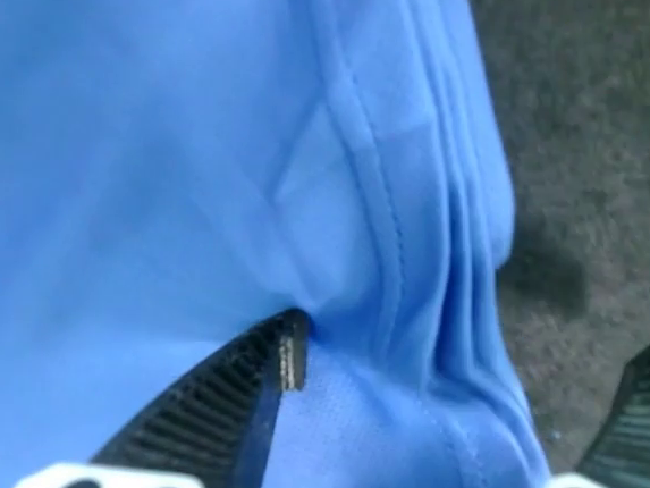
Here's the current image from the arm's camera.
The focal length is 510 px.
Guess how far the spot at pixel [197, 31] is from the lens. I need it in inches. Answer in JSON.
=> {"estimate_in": 4.1}
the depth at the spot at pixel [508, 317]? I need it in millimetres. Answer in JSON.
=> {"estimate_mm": 122}
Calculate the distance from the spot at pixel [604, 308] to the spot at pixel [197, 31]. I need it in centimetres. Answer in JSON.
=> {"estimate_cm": 11.1}
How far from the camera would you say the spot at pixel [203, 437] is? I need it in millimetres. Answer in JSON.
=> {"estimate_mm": 89}
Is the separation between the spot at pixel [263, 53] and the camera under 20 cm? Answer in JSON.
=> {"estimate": true}
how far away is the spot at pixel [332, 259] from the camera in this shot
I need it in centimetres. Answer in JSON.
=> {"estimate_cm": 11.9}
